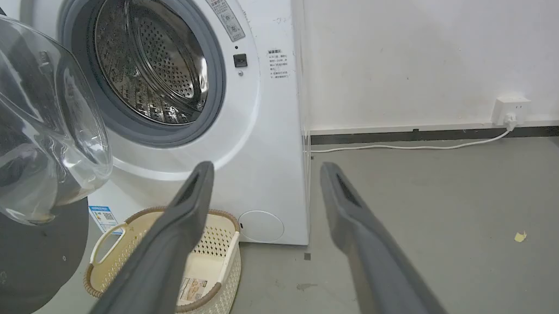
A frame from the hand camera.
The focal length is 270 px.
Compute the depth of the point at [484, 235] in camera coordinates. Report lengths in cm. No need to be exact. 68
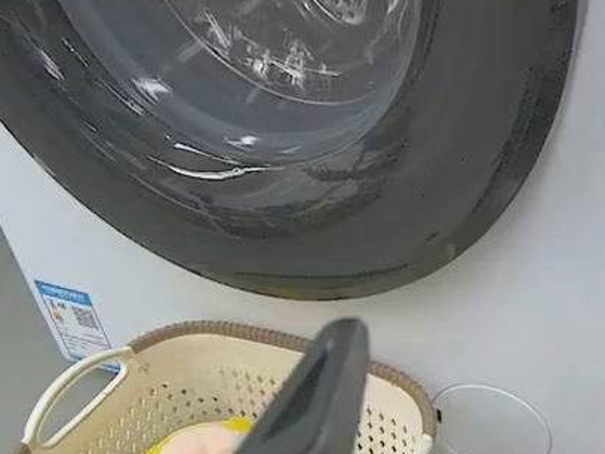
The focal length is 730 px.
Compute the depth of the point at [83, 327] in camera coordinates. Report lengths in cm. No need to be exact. 82
